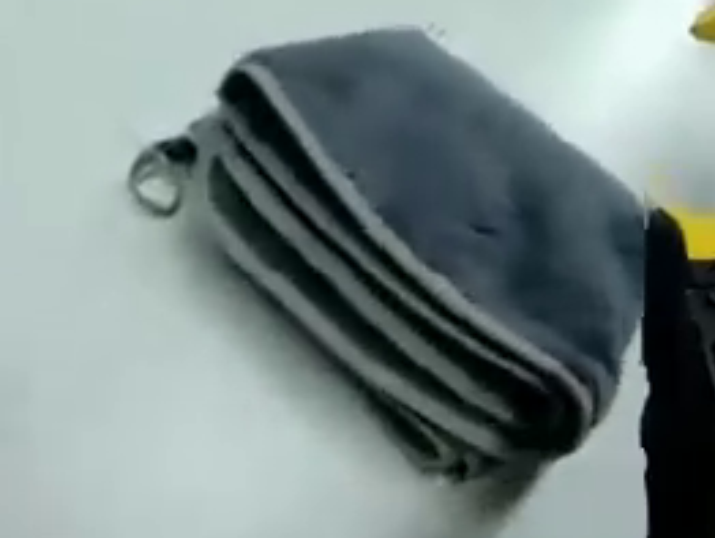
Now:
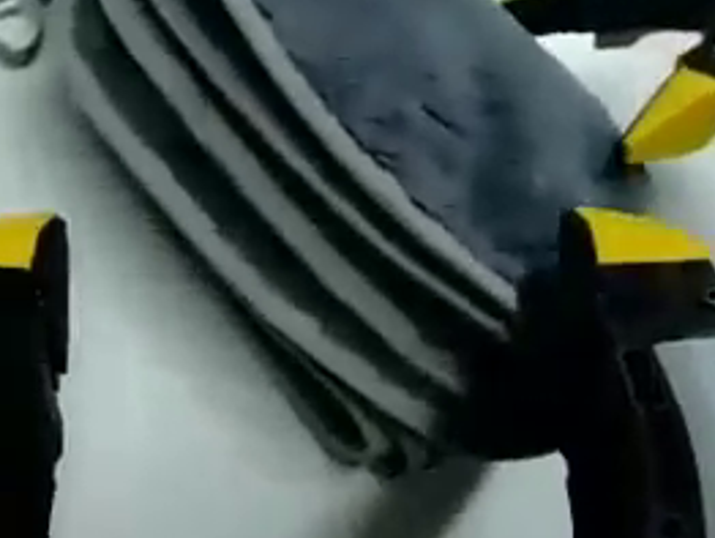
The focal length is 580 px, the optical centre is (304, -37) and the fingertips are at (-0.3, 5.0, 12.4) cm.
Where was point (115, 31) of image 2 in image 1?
[242, 192]
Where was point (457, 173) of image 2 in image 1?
[496, 267]
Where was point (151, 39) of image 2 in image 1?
[269, 197]
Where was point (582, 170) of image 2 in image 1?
[608, 247]
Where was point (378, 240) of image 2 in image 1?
[442, 324]
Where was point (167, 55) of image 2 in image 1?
[282, 208]
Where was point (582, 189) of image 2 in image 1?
[608, 260]
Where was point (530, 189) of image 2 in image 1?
[559, 270]
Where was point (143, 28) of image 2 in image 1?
[262, 189]
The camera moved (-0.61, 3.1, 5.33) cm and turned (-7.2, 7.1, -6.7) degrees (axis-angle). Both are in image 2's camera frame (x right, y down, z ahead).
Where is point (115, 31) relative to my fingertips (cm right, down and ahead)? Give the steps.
In image 1: (242, 192)
Lens distortion: too large to triangulate
Depth by eye ≈ 13.9 cm
Right of the camera ≈ -4.7 cm
Down from the camera ≈ 1.7 cm
Offset = (right, down, depth) − fingertips = (-4.7, 1.7, 13.9) − (-0.3, 5.0, 12.4) = (-4.4, -3.3, 1.5) cm
Would the fingertips close on that exact spot? no
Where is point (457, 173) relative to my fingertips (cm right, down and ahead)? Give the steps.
In image 1: (496, 267)
Lens distortion: too large to triangulate
Depth by eye ≈ 13.0 cm
Right of the camera ≈ 3.7 cm
Down from the camera ≈ 5.1 cm
Offset = (right, down, depth) − fingertips = (3.7, 5.1, 13.0) − (-0.3, 5.0, 12.4) = (4.0, 0.1, 0.6) cm
Would the fingertips close on that exact spot? maybe
